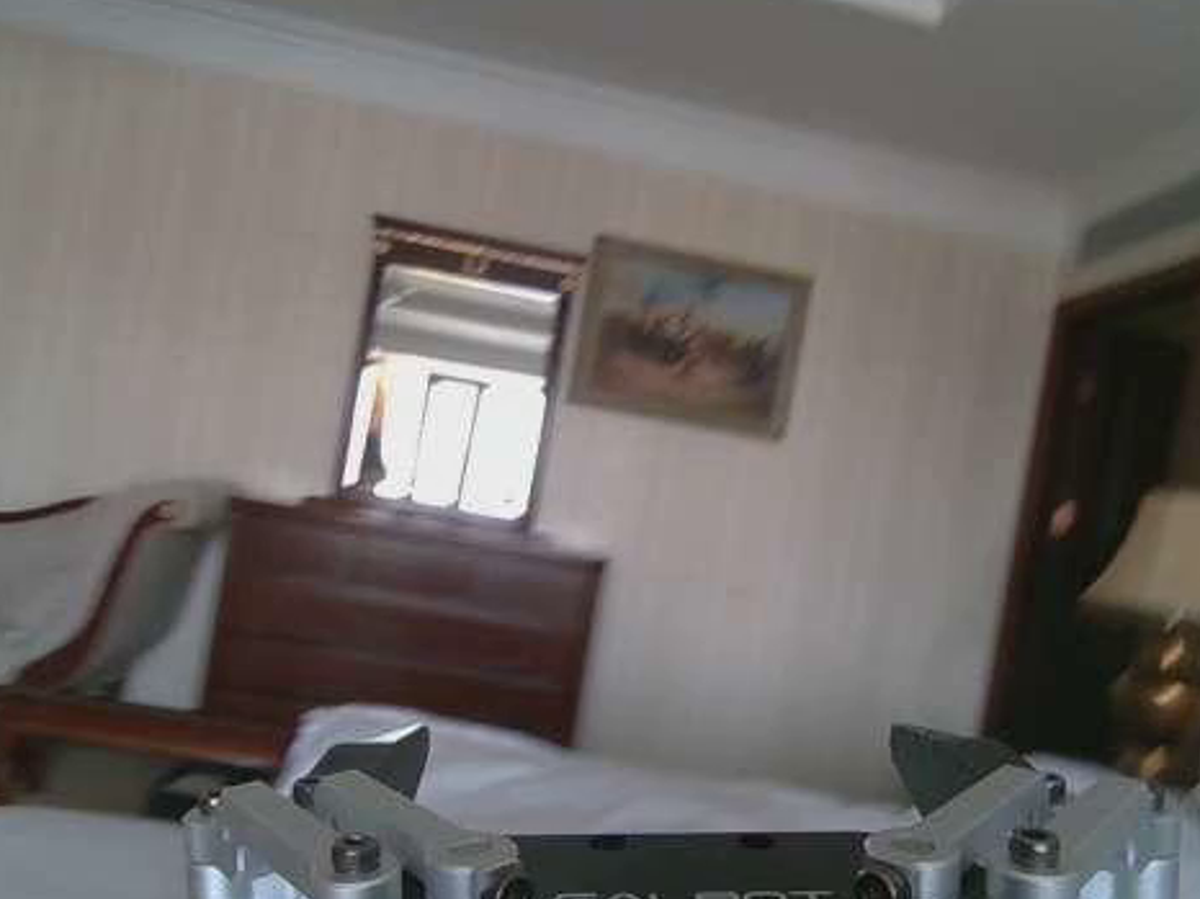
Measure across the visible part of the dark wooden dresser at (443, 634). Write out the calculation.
Physical size ≈ 108.9 cm
Endpoints: (223, 600), (584, 656)
Apparent size = √((584 − 223)² + (656 − 600)²) = 365 px
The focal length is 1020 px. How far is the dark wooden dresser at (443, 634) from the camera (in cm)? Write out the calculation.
Distance = focal length × physical size / apparent size = 1020 × 108.9 / 365 = 304.3 cm
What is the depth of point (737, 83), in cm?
329.3
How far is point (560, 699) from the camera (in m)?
3.13
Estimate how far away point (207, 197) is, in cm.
339.0
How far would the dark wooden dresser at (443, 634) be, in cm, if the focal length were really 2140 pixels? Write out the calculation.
Distance = focal length × physical size / apparent size = 2140 × 108.9 / 365 = 638.5 cm
